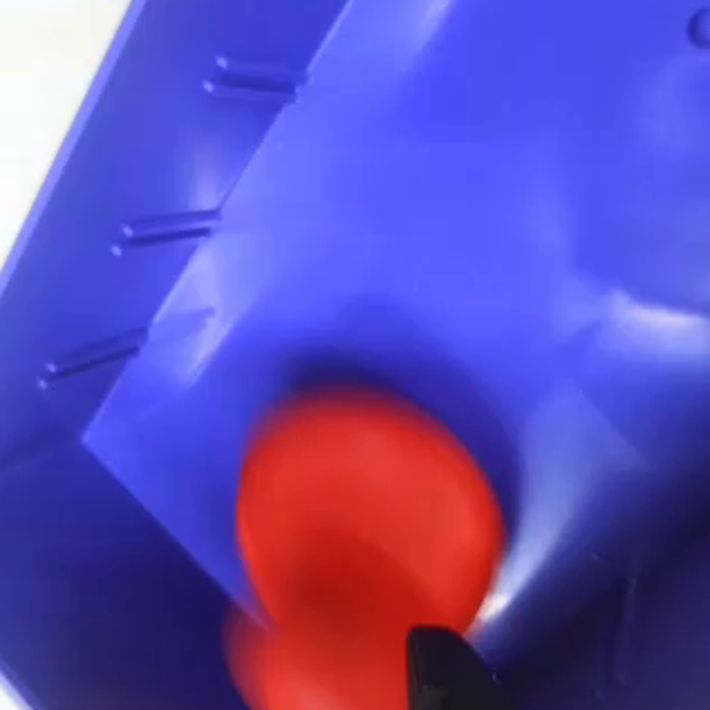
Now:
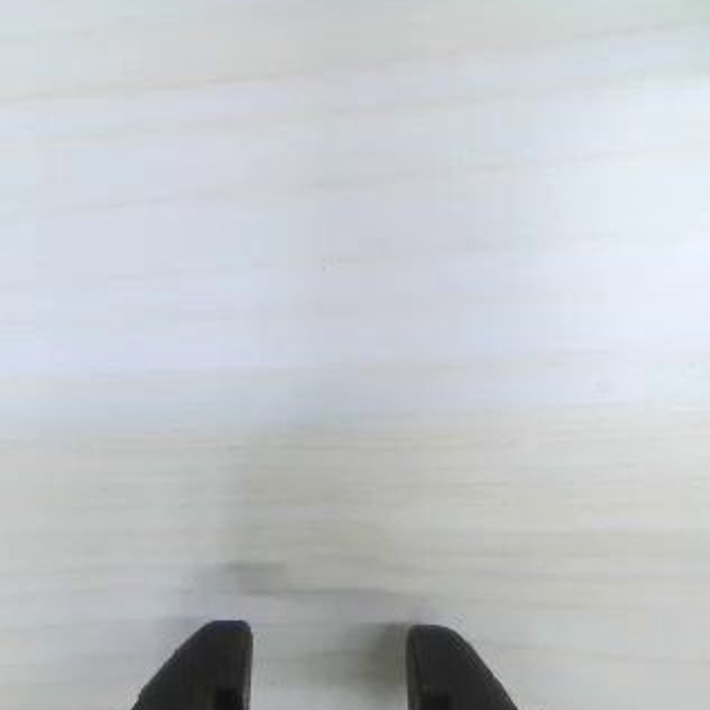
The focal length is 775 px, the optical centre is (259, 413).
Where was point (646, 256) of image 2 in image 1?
out of view
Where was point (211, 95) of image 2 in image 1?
out of view
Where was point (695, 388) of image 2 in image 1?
out of view
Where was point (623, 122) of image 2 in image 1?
out of view
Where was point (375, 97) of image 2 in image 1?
out of view
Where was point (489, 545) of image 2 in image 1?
out of view
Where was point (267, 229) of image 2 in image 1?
out of view
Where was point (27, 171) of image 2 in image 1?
out of view
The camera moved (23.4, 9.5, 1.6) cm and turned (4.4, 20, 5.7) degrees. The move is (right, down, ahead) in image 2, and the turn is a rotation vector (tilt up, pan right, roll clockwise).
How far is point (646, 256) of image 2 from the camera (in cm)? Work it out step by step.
Same point in image 1: out of view, so can't triangulate
Estimated depth ≈ 12.1 cm
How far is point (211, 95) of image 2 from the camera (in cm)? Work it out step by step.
Same point in image 1: out of view, so can't triangulate
Estimated depth ≈ 13.1 cm
